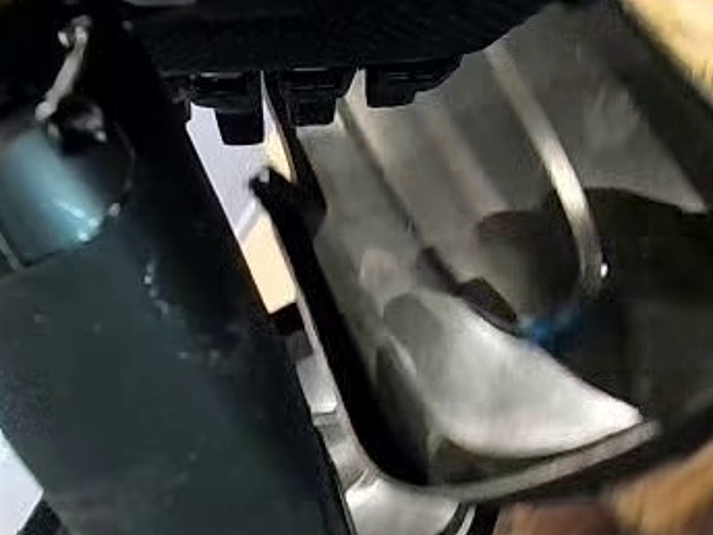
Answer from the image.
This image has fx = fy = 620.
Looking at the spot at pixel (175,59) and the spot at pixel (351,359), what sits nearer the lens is the spot at pixel (175,59).
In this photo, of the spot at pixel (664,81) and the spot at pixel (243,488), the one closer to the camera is the spot at pixel (243,488).
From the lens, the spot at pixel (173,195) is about 6 cm away.
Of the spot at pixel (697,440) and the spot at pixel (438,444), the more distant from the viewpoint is the spot at pixel (438,444).
